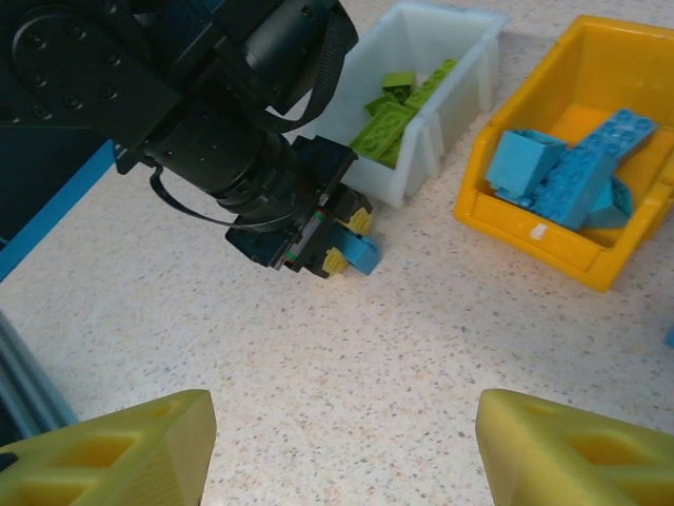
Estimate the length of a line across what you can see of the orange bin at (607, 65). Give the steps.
Real size ≈ 18.2 cm
Edge pixels: (532, 254), (647, 26)
Apparent size = √((647 - 532)² + (254 - 26)²) = 255 px
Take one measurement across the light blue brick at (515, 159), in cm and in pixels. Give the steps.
Real size ≈ 4.3 cm
Edge pixels: (496, 152), (548, 173)
Apparent size = √((548 - 496)² + (173 - 152)²) = 56 px
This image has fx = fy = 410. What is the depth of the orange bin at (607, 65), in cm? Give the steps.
Distance from the camera = focal length × real size / apparent size = 410 × 18.2 / 255 = 29.3 cm
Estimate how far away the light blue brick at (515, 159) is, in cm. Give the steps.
Distance from the camera = focal length × real size / apparent size = 410 × 4.3 / 56 = 31.5 cm
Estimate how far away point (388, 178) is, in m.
0.349
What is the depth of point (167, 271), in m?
0.440
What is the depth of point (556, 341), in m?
0.286
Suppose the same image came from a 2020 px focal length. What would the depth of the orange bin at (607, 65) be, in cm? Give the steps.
Distance from the camera = focal length × real size / apparent size = 2020 × 18.2 / 255 = 144.2 cm
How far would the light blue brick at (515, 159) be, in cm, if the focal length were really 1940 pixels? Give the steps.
Distance from the camera = focal length × real size / apparent size = 1940 × 4.3 / 56 = 149.0 cm
